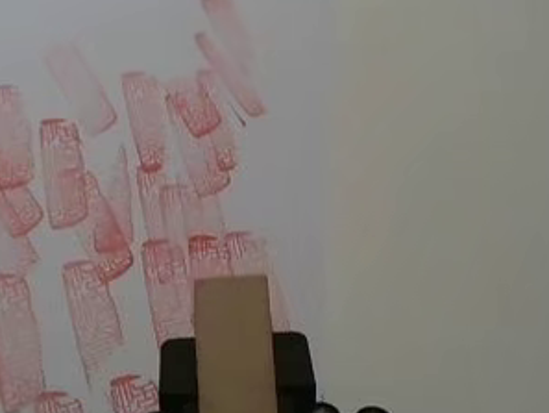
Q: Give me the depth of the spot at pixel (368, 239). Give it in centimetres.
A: The camera is 22.1 cm from the spot at pixel (368, 239).
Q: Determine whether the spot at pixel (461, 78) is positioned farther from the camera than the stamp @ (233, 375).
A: Yes.
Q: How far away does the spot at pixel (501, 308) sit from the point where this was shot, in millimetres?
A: Roughly 214 mm.
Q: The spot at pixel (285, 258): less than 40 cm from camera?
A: Yes.
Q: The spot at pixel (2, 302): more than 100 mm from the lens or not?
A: Yes.
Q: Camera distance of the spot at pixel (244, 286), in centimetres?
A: 17.4 cm or so.
